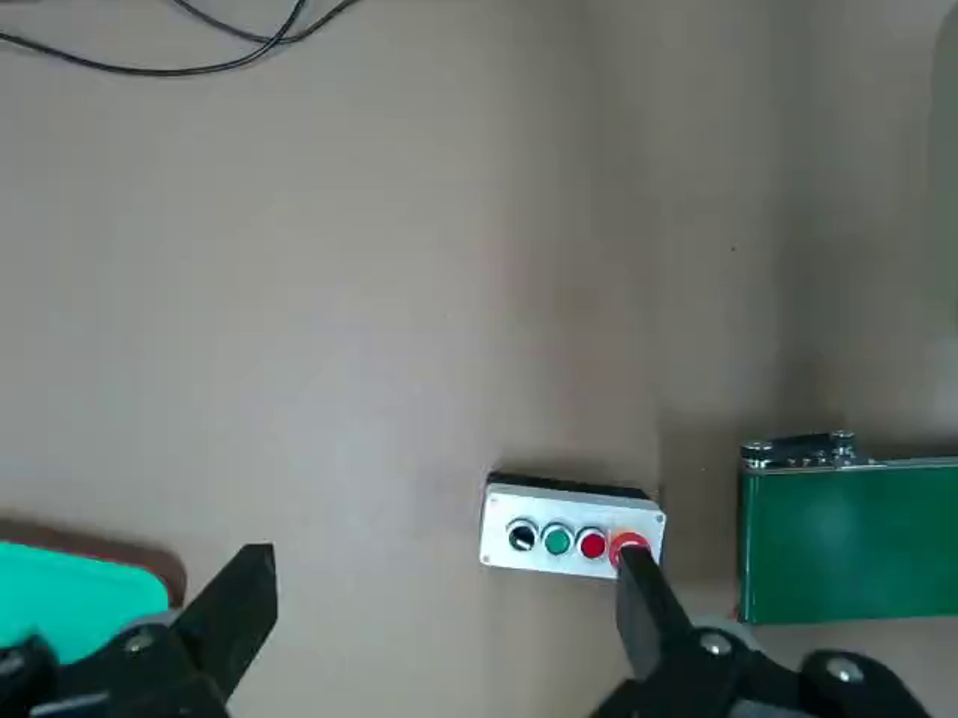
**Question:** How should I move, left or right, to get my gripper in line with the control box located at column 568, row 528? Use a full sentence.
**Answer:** The lateral correction needed for the control box located at column 568, row 528 is to the right.

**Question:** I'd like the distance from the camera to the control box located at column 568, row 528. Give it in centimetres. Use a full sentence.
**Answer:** The control box located at column 568, row 528 lies at roughly 53.9 centimetres from the camera.

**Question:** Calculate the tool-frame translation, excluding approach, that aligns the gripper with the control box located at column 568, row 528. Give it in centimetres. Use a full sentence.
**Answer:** In the gripper's own frame, pointing the fingers straight at the control box located at column 568, row 528 calls for a shift of 8.2 centimetres to the right and 14.7 centimetres down.

